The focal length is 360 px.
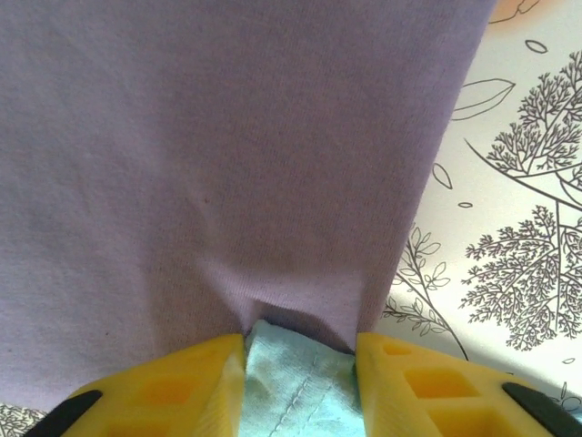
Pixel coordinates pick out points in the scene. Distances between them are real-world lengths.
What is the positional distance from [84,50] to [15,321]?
61 mm

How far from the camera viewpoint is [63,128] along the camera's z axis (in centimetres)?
6.9

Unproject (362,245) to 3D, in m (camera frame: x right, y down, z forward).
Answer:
(0.016, 0.006, 0.082)

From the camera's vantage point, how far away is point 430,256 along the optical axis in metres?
0.103

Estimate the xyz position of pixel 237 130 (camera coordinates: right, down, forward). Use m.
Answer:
(-0.011, -0.018, 0.070)

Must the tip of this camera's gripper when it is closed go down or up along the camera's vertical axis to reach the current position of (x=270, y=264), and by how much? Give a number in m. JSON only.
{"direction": "up", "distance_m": 0.024}

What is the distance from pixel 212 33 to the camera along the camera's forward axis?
0.065 m

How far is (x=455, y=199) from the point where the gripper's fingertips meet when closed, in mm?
59

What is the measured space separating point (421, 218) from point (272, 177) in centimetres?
4.8

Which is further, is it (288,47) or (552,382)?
(552,382)

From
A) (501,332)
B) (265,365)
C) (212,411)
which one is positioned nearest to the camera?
(212,411)

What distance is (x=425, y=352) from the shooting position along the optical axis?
7.6cm

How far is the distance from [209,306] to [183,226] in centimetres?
2.0

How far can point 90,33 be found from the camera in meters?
0.064

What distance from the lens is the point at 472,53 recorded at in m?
0.071

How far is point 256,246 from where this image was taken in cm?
7.8

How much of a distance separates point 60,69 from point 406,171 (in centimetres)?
7.2

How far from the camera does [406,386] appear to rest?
6.4 cm

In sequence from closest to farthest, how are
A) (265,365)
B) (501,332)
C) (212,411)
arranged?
(212,411), (265,365), (501,332)

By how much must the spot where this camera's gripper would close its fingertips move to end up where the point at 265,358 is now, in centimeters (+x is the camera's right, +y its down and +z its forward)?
(-0.8, -0.2, -1.1)

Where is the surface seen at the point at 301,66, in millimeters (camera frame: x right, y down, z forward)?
(1, -29, 67)

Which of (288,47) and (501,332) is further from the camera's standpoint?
(501,332)

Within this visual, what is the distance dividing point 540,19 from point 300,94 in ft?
0.210

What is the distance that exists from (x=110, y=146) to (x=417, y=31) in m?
0.064

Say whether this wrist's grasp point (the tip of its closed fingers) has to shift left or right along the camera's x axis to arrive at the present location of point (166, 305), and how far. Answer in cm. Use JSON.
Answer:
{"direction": "left", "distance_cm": 3.1}

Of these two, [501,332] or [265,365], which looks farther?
[501,332]

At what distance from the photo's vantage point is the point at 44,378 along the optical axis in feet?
0.278
